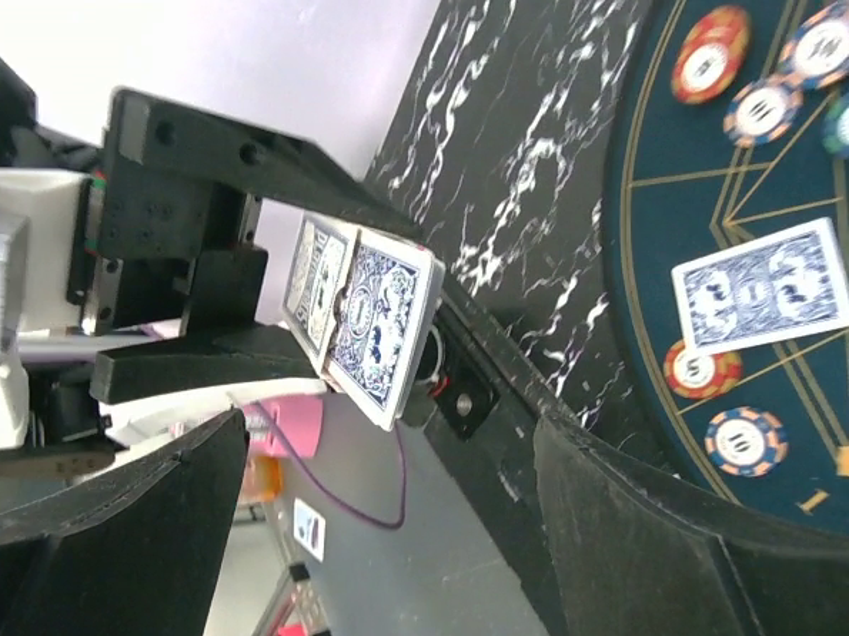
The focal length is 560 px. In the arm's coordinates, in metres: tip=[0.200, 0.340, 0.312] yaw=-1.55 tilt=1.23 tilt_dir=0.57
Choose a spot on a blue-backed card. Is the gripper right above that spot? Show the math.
Blue-backed card: pixel (387, 307)
Spot straight below the gripper: (818, 405)
Error right in the image ≈ -0.045 m
Error up in the image ≈ 0.038 m
Image right, in the arm's axes = (cos(yaw), sin(yaw)) = (cos(-1.55), sin(-1.55)) = (0.021, -1.000)
Image up, in the arm's axes = (-sin(yaw), cos(yaw)) = (1.000, 0.021)
Move = error right × image right + error up × image up = -0.045 × (0.021, -1.000) + 0.038 × (1.000, 0.021) = (0.037, 0.046) m
Target = tip + move = (0.200, 0.340) + (0.037, 0.046) = (0.237, 0.386) m
Distance to move = √(0.037² + 0.046²) = 0.059 m
Lined up (within 0.02 m)? 0.059 ≥ 0.02, so no
